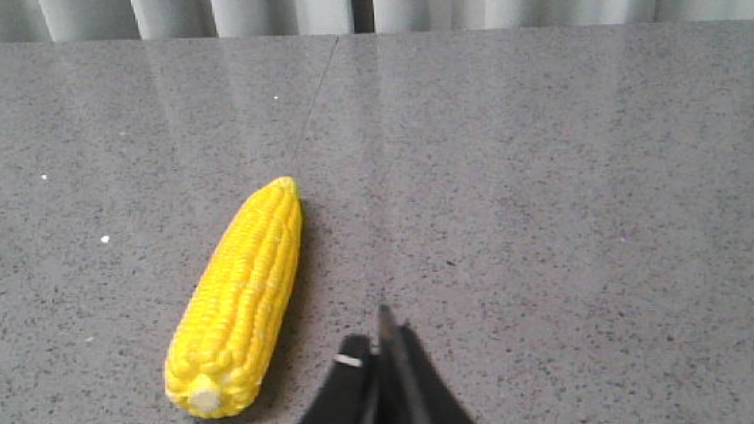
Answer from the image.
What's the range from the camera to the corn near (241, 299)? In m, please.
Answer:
Somewhere near 0.345 m.
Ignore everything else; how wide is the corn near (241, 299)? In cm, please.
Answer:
Just about 4.6 cm.
